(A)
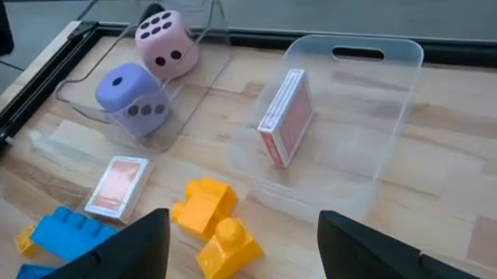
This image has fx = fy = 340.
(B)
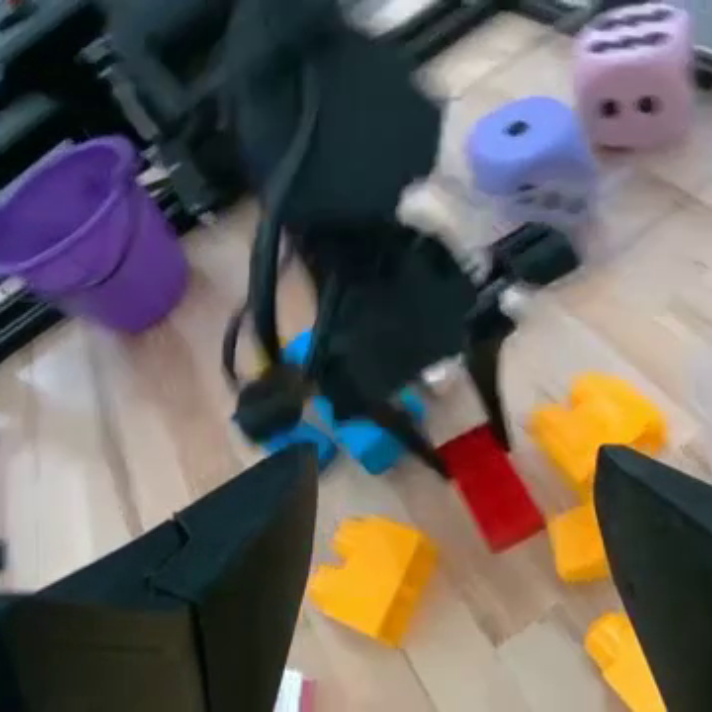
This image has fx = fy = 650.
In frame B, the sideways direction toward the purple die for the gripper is right.
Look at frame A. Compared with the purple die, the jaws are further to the right in the image.
